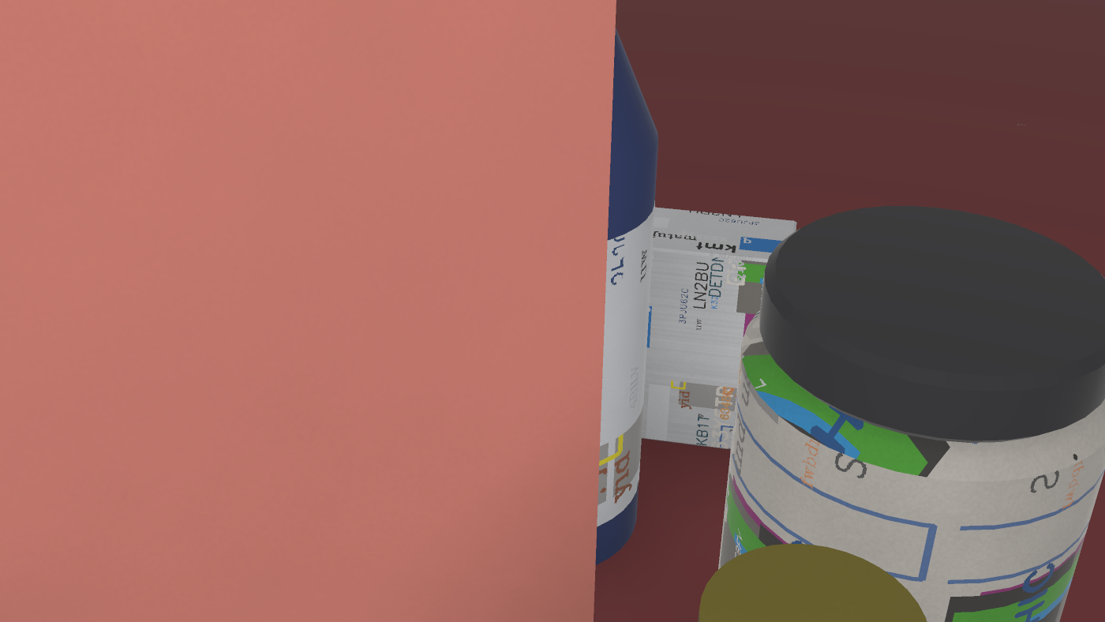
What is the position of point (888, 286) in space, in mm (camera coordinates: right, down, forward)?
(66, -5, 254)

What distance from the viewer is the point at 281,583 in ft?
0.648

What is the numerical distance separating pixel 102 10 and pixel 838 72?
2.024 ft

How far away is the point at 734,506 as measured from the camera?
0.279 m

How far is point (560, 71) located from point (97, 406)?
0.249 ft

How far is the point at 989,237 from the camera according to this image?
272 millimetres

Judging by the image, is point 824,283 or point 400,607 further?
point 824,283

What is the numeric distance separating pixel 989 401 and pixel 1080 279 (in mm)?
46

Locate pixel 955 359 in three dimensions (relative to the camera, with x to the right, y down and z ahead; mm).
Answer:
(73, 9, 232)

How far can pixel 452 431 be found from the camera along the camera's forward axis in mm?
195

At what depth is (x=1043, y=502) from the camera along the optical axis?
241 mm

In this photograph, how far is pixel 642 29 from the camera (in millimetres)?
774

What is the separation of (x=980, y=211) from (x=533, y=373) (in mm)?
429

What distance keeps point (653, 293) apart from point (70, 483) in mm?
246

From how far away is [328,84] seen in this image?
0.525 feet

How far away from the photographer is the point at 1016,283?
25.6 centimetres

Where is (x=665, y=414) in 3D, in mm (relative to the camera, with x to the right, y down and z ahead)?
(37, 34, 422)

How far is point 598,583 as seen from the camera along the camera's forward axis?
0.371 m

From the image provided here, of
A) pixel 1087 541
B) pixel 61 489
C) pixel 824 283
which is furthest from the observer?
pixel 1087 541

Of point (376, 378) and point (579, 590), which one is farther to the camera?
point (579, 590)

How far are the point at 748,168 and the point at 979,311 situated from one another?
1.212 ft

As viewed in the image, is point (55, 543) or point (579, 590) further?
point (579, 590)

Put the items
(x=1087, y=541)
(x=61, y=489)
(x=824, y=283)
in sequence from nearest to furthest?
(x=61, y=489), (x=824, y=283), (x=1087, y=541)
